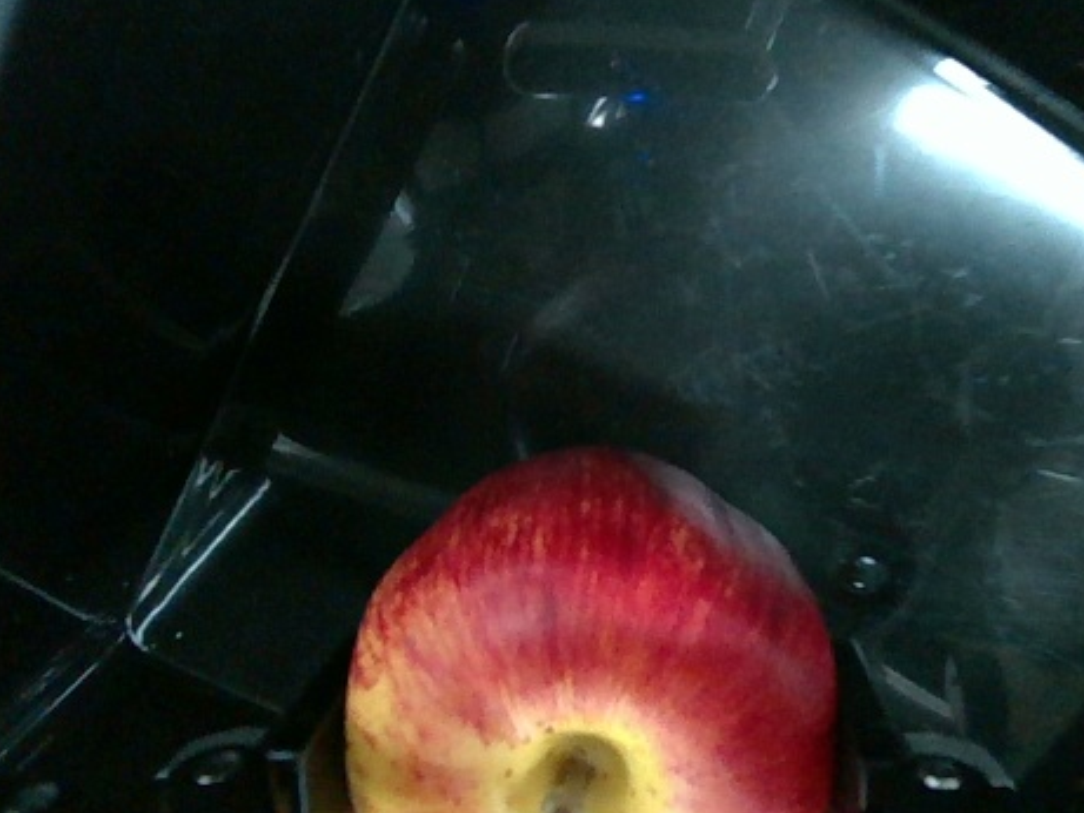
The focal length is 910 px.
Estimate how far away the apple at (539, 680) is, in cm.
12.9
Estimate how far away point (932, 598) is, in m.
0.218
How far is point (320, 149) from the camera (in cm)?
17.9
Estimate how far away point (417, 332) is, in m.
0.196
